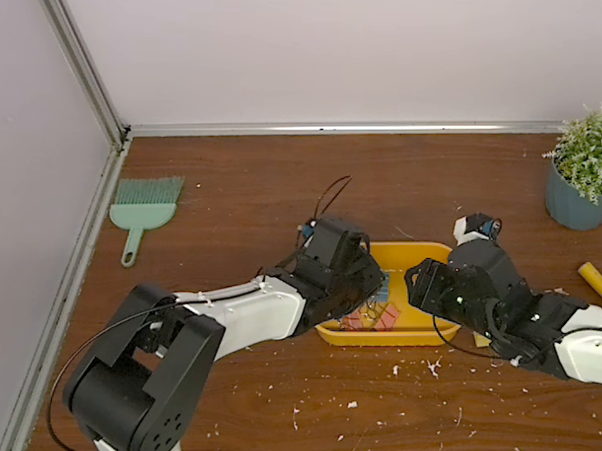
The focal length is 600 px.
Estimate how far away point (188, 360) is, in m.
0.489
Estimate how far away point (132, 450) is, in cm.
47.2
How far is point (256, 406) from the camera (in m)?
0.879
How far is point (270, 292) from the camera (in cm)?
66.2
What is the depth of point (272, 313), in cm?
63.7
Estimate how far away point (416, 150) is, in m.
1.214
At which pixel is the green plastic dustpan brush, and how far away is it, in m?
(141, 204), 1.122 m
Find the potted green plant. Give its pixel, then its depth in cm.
(597, 157), 95.7 cm
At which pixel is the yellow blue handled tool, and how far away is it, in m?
(588, 271), 0.997 m
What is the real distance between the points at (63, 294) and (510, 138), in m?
0.898
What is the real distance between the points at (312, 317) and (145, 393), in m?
0.253
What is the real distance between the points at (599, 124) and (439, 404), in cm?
51.8
